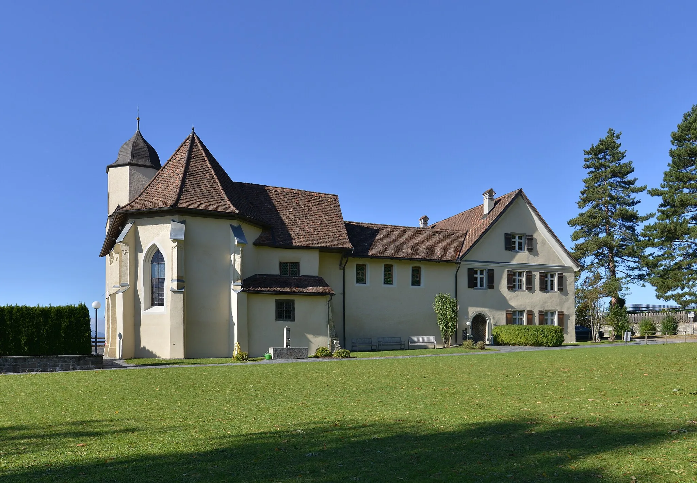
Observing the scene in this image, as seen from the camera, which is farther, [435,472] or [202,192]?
[202,192]

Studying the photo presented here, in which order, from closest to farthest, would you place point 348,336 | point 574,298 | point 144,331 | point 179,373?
point 179,373 < point 144,331 < point 348,336 < point 574,298

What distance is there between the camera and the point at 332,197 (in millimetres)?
37250

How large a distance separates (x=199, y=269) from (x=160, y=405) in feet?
59.7

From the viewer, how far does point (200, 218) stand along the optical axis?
29188 millimetres

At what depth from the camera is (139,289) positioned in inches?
1131

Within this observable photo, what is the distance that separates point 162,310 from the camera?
28344 mm

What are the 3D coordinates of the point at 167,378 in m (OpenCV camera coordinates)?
(-5.53, 4.20, 17.23)

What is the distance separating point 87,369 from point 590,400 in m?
18.3

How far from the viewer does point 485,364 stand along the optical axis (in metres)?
20.8

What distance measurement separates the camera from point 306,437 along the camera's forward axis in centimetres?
803

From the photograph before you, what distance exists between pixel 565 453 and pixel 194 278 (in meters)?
24.4

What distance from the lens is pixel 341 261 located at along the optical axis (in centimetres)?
3488

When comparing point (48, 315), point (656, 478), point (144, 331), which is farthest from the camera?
point (144, 331)

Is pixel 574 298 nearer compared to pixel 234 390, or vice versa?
pixel 234 390

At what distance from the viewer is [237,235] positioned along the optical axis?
29141 mm

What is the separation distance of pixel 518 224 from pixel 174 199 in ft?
79.7

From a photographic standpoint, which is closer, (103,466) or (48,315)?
(103,466)

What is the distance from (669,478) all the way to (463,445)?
7.96 ft

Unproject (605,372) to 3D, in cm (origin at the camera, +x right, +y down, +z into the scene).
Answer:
(754, 385, 1655)

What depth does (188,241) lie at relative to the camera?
94.6 ft

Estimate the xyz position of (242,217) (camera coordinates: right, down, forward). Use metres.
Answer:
(-5.62, -1.27, 29.91)

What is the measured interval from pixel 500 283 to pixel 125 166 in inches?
1057
